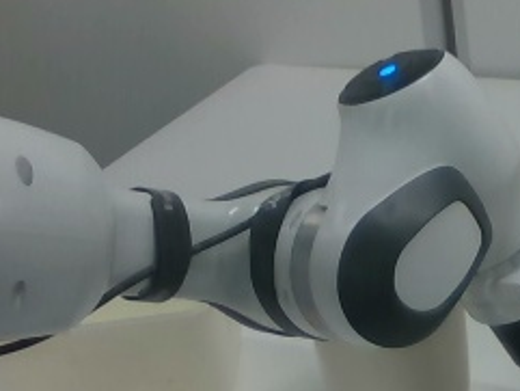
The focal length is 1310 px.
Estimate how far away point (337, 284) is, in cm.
73.6
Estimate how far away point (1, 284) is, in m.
0.59
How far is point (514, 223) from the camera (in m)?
0.81
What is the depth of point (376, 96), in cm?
75.3
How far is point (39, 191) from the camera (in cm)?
59.1
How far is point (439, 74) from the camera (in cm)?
75.7
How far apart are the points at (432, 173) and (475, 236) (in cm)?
4.5
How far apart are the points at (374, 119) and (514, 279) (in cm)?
13.6
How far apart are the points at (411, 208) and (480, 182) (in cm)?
6.1
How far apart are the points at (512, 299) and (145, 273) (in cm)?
22.7
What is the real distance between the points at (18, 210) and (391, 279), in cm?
22.4
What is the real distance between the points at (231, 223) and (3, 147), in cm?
23.2
